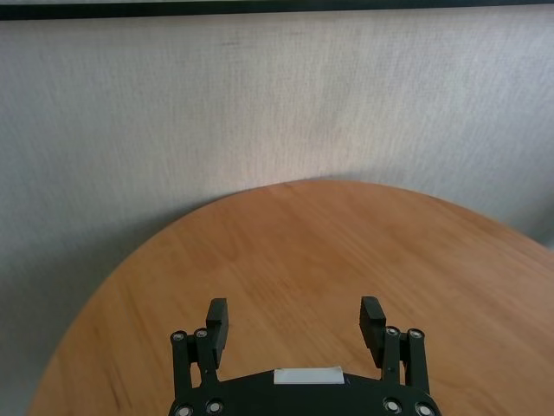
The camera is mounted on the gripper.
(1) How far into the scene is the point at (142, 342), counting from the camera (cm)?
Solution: 31.9 centimetres.
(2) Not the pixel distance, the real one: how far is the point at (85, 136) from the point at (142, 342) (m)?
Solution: 0.237 metres.
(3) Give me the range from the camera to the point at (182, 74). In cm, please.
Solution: 37.8 centimetres.
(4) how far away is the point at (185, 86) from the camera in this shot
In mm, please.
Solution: 388 millimetres.
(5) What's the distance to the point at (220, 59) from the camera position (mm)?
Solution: 383 millimetres.
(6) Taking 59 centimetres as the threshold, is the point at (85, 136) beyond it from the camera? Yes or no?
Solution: No.
